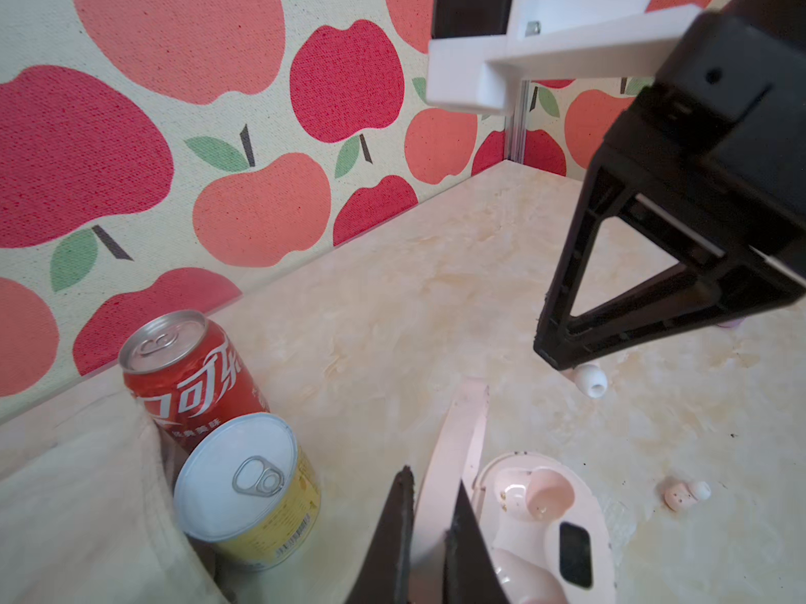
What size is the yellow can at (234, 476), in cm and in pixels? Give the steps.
Physical size ≈ 9.3 cm
Edge pixels: (192, 451), (313, 524)
Apparent size = sqrt((313 - 192)^2 + (524 - 451)^2) = 141 px
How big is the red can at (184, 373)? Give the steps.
Physical size ≈ 8.4 cm
Edge pixels: (153, 320), (216, 427)
Apparent size = sqrt((216 - 153)^2 + (427 - 320)^2) = 124 px
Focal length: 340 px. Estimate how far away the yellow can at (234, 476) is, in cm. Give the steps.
Depth = focal length * physical size / apparent size = 340 * 9.3 / 141 = 22.4 cm
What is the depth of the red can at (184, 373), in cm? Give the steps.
Depth = focal length * physical size / apparent size = 340 * 8.4 / 124 = 23.0 cm
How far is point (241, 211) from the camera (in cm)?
45.0
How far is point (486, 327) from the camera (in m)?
0.382
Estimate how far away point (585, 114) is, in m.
0.642
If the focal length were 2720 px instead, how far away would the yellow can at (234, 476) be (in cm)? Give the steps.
Depth = focal length * physical size / apparent size = 2720 * 9.3 / 141 = 179.4 cm
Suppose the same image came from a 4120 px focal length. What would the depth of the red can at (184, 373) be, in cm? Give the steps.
Depth = focal length * physical size / apparent size = 4120 * 8.4 / 124 = 279.1 cm
